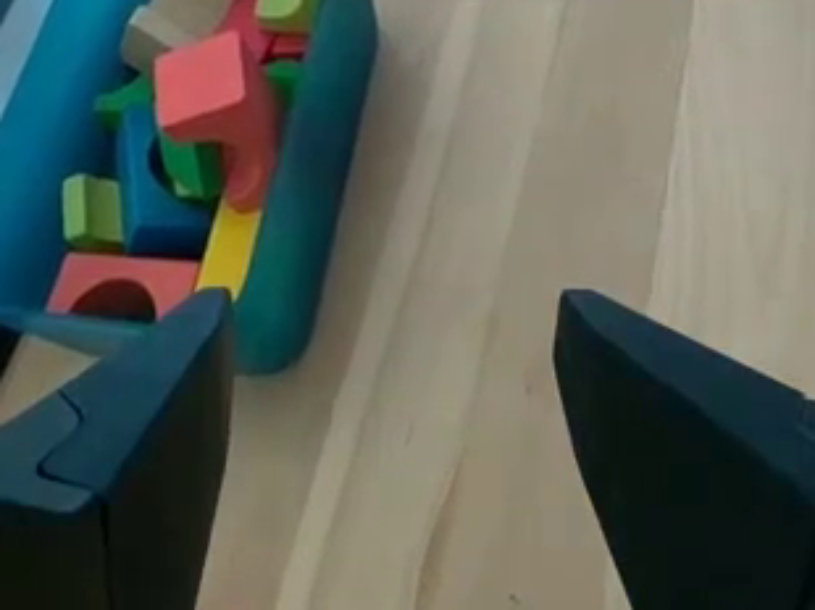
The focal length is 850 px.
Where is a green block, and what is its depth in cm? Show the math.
Location: (93, 230)
Endpoints: (92, 177), (92, 251)
Apparent span = 251 − 177 = 74 px
Real span ≈ 3.0 cm
Distance = focal length × real span / apparent span = 850 × 3.0 / 74 = 34.5 cm
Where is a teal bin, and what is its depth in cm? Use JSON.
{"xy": [1, 258], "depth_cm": 32.1}
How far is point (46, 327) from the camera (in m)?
0.284
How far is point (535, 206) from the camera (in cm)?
30.4
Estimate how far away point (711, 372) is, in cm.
8.0
